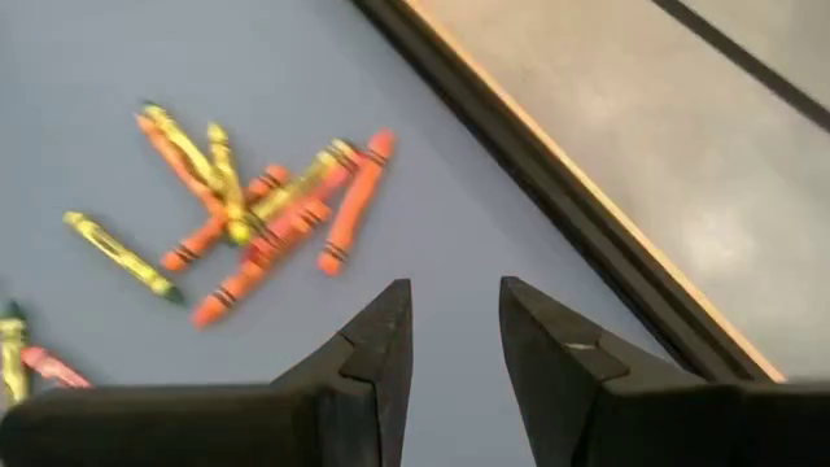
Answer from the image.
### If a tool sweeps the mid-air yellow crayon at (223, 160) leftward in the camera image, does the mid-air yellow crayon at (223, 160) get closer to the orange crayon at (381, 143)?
no

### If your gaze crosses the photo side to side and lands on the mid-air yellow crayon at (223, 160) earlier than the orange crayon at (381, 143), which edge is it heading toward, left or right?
right

